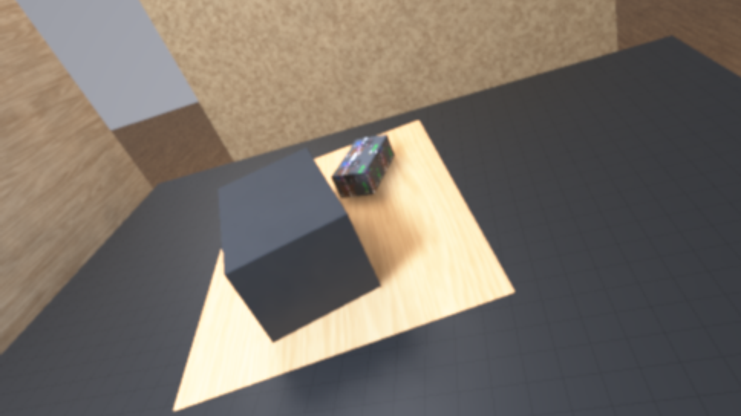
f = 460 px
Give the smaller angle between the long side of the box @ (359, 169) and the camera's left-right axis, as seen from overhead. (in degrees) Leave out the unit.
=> 71
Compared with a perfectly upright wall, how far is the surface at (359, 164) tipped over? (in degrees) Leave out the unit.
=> 88
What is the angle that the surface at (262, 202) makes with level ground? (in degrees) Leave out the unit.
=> 0
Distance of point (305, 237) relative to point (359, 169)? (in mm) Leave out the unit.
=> 217
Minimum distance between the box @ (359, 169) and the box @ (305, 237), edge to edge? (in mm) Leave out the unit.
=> 19
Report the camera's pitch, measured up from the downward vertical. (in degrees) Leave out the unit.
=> 60
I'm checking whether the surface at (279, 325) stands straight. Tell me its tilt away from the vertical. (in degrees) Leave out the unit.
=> 0
